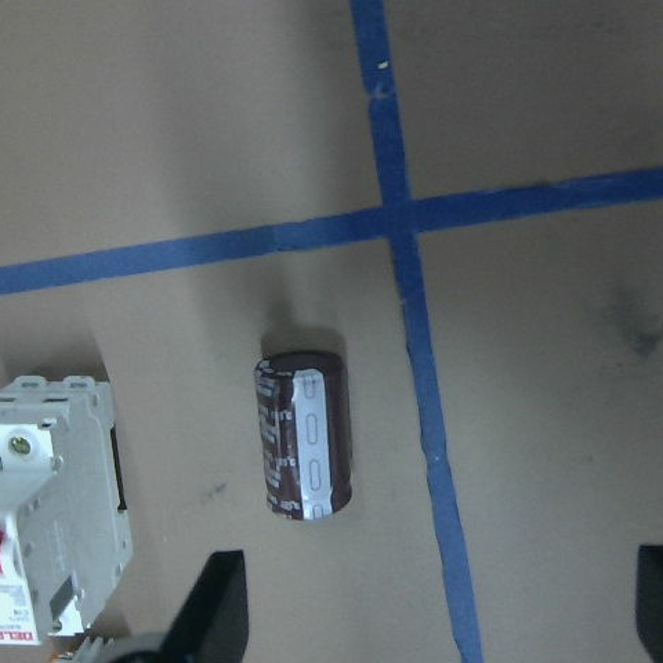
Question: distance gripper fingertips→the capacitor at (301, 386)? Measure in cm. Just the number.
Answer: 7.2

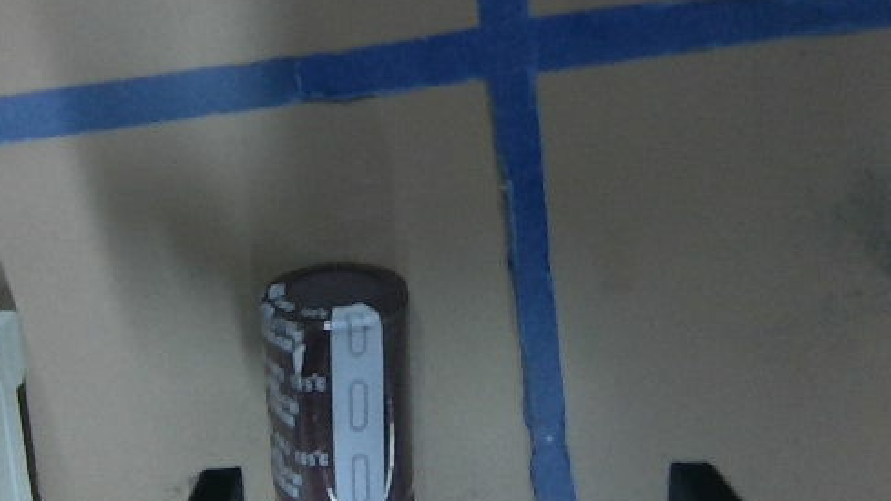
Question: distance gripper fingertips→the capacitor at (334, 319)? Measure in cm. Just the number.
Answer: 4.1

